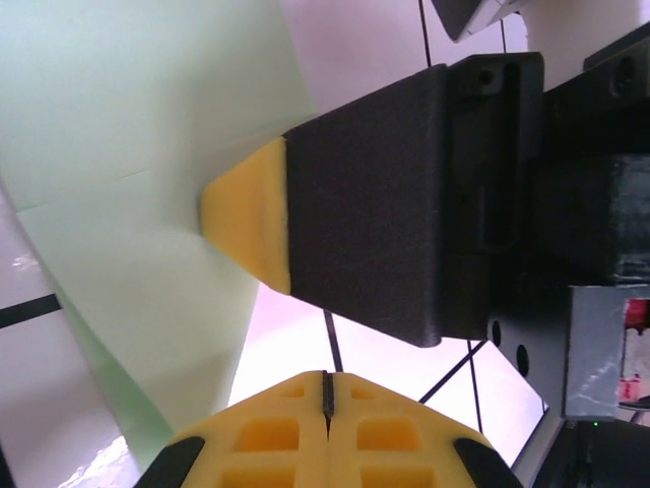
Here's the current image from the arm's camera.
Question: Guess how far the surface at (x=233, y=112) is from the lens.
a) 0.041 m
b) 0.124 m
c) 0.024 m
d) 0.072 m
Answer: b) 0.124 m

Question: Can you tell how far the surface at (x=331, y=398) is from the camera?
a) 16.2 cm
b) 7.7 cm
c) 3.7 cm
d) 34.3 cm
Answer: b) 7.7 cm

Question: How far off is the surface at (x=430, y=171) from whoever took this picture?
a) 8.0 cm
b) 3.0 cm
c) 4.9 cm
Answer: a) 8.0 cm

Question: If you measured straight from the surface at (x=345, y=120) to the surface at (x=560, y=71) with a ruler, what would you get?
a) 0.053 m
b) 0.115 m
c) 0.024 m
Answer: a) 0.053 m

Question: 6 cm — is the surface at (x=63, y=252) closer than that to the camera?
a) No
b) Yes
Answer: a) No

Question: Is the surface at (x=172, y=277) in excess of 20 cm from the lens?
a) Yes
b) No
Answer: b) No

